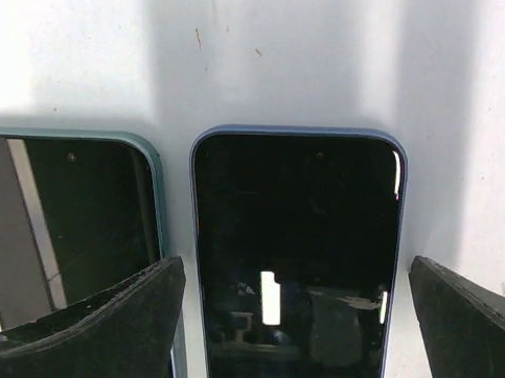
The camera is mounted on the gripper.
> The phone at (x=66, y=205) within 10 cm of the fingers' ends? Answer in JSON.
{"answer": true}
